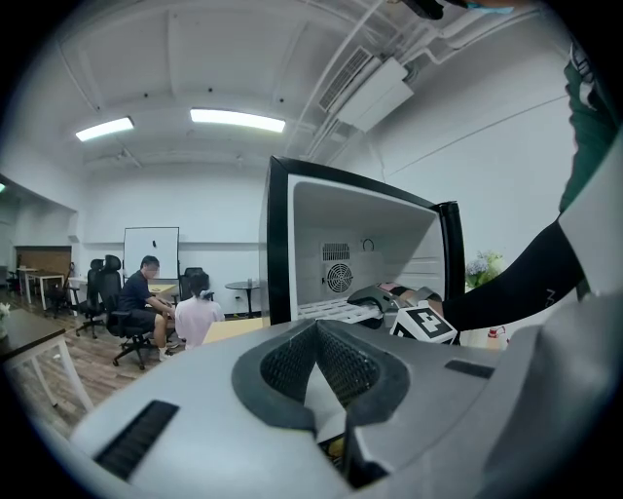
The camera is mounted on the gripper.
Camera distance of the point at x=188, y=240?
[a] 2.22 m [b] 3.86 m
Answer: [a]
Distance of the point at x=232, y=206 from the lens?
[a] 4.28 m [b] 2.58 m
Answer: [b]
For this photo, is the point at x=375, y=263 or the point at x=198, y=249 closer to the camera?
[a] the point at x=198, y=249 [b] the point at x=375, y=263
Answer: [b]
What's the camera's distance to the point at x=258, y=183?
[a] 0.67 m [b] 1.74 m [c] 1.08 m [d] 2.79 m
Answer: [d]
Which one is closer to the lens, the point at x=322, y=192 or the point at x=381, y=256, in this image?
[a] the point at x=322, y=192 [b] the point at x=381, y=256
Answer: [a]
